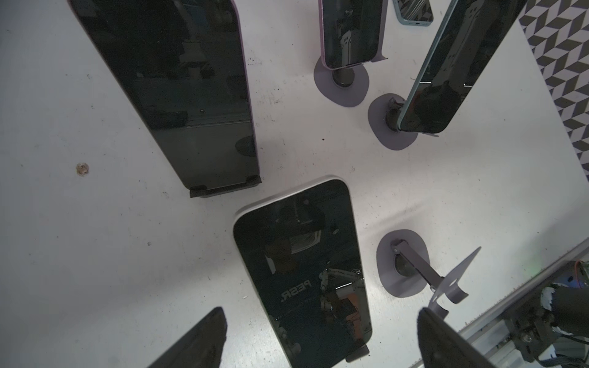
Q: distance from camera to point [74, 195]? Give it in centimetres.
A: 20.2 cm.
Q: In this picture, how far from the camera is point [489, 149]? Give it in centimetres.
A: 36.8 cm.
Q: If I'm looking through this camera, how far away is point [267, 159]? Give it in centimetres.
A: 26.0 cm.
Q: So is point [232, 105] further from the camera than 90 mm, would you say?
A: Yes.
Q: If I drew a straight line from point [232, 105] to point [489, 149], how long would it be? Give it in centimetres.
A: 42.7 cm.
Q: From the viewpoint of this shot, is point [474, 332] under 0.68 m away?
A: Yes.
